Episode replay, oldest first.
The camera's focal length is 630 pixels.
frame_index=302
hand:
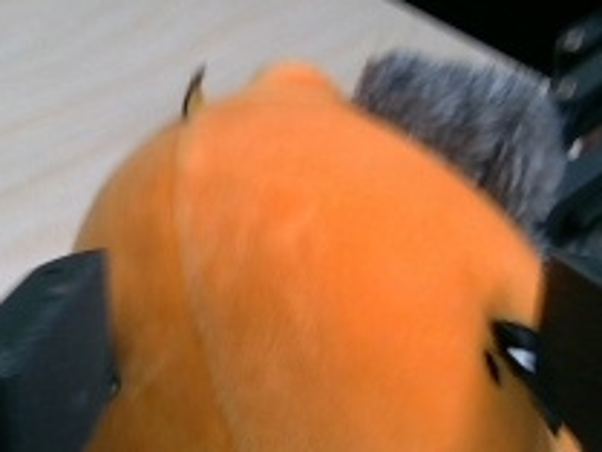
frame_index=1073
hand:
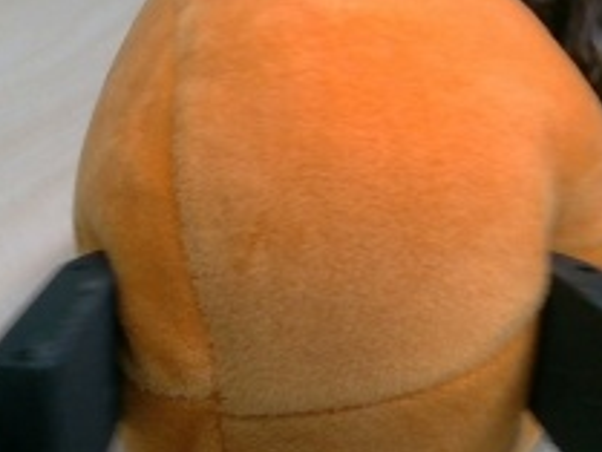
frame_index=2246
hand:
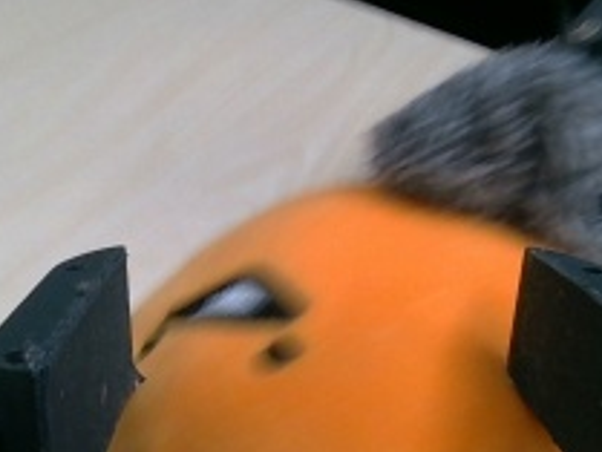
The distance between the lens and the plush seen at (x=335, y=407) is 4.3 inches.
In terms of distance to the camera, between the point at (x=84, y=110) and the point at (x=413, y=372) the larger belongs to the point at (x=84, y=110).
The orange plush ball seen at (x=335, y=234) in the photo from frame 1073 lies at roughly 3.1 inches from the camera.
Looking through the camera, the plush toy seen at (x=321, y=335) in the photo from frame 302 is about 3.9 inches away.
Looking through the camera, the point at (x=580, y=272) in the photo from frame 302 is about 3.4 inches away.
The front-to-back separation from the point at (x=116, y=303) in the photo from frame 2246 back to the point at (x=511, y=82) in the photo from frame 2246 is 1.7 inches.
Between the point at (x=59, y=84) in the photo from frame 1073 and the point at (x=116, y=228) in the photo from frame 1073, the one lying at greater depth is the point at (x=59, y=84) in the photo from frame 1073.
